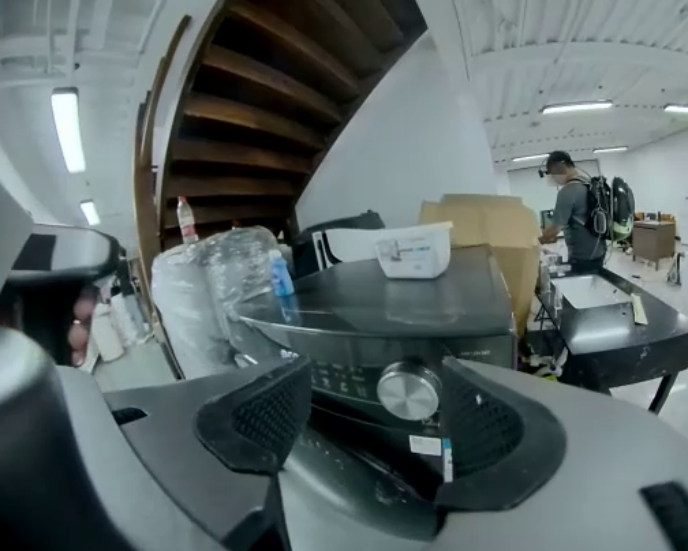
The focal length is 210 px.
[request] Give me the depth of the spot at pixel (324, 187).
a. 320.5 centimeters
b. 97.4 centimeters
c. 176.7 centimeters
[reply] c. 176.7 centimeters
[request] whats closer to the camera the spot at pixel (210, 153) or the spot at pixel (378, 353)
a. the spot at pixel (210, 153)
b. the spot at pixel (378, 353)
[reply] b. the spot at pixel (378, 353)
[request] Between the spot at pixel (302, 116) and the spot at pixel (378, 353), what's the distance?
a. 86.9 centimeters
b. 166.0 centimeters
[reply] b. 166.0 centimeters
[request] how far behind the spot at pixel (270, 329), depth-wise, is the spot at pixel (302, 116)?
a. 147.9 centimeters
b. 94.5 centimeters
c. 231.5 centimeters
d. 362.2 centimeters
[reply] b. 94.5 centimeters
[request] Of the spot at pixel (391, 248) and the spot at pixel (339, 235), which is a longer way from the camera?
a. the spot at pixel (391, 248)
b. the spot at pixel (339, 235)
[reply] b. the spot at pixel (339, 235)
